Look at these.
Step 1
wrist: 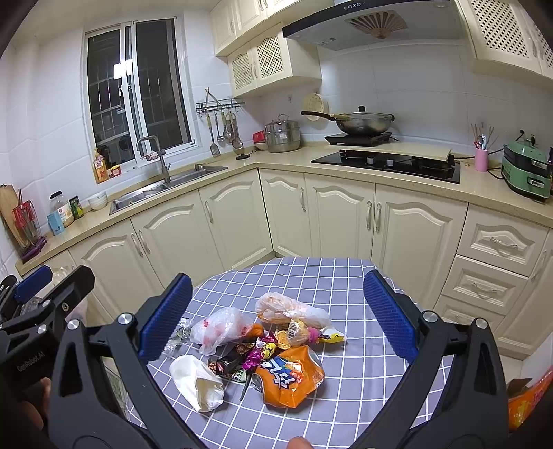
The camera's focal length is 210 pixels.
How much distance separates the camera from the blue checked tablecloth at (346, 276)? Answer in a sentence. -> It's roughly 0.44 m from the lens.
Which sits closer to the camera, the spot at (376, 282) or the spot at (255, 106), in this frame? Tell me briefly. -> The spot at (376, 282), it seems.
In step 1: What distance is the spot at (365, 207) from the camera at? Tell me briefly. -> Maybe 0.90 m.
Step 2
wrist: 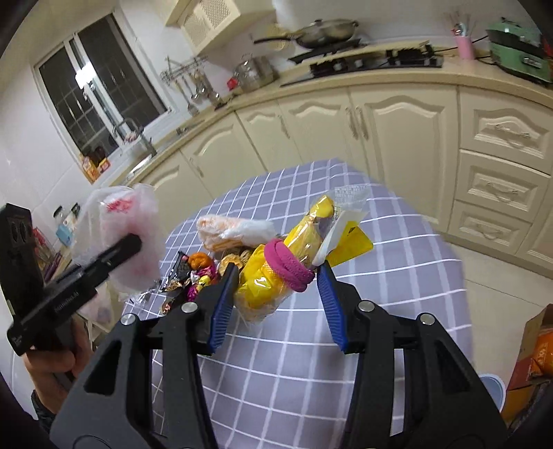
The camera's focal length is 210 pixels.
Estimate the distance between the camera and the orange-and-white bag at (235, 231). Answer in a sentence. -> It's 0.28 m away.
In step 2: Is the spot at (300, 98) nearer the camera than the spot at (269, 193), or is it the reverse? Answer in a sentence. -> The spot at (269, 193) is nearer.
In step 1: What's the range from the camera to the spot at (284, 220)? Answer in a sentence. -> I'd estimate 1.39 m.
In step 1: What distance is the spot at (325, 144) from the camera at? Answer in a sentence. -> I'd estimate 1.59 m.
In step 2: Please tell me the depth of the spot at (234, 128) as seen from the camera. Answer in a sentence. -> It's 1.27 m away.
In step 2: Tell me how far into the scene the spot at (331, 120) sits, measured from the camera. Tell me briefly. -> 0.82 m from the camera.
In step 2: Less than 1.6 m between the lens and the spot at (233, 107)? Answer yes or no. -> yes
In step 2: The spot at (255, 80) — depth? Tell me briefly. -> Looks like 1.33 m.
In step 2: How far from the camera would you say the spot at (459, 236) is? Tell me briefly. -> Maybe 0.71 m.
